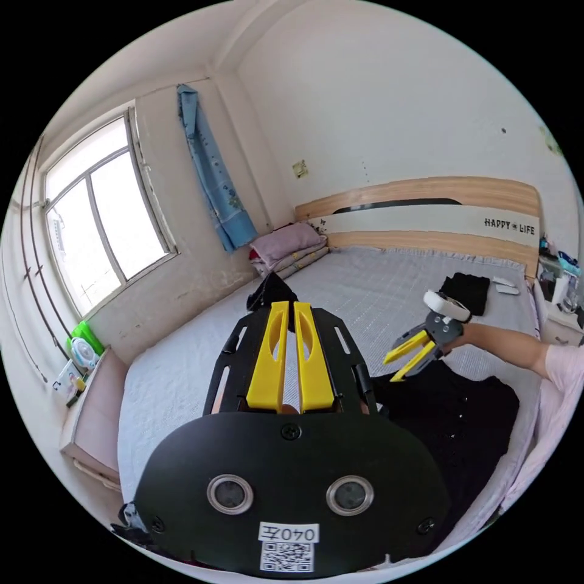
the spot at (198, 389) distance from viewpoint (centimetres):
64
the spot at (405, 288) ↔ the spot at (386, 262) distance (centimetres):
33
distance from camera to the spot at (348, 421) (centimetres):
5
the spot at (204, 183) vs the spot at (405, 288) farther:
spot at (204, 183)
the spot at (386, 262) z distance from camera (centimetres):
101
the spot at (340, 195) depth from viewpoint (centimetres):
118
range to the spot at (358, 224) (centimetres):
118
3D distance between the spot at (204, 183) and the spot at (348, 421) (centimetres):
169
